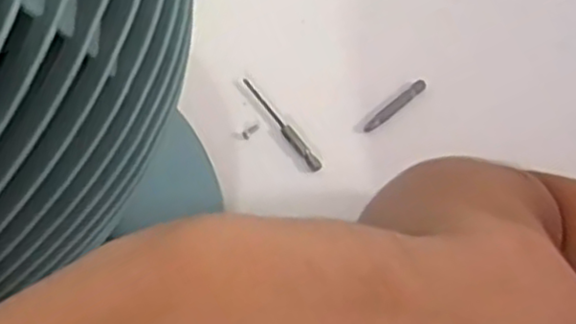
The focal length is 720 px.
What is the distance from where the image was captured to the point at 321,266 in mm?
99

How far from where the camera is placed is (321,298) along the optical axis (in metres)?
0.094

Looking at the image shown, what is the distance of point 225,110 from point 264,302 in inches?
14.24

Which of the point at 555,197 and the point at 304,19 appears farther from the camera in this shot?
the point at 304,19

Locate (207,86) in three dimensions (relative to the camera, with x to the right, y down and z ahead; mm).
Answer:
(-51, -47, 447)

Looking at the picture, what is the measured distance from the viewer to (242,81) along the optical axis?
448 millimetres

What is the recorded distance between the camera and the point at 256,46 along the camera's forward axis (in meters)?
0.455

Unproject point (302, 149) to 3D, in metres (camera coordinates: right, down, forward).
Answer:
(0.009, -0.008, 0.430)

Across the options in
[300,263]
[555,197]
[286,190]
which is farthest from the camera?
[286,190]

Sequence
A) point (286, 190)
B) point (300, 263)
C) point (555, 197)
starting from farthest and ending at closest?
point (286, 190)
point (555, 197)
point (300, 263)

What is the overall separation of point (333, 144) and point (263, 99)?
0.052m

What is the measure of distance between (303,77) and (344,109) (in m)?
0.033

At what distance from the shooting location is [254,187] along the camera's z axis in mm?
426

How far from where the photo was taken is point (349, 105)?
448mm

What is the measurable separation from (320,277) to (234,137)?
0.345 m

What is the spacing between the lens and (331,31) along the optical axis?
0.464 m

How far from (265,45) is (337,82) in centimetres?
5.2

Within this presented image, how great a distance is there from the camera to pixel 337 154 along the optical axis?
0.434 metres

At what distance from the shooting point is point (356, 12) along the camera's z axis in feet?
1.550

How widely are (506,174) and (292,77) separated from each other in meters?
0.168

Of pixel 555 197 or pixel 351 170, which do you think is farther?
pixel 351 170

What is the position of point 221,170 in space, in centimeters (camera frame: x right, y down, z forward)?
(-4.0, 0.5, 43.1)
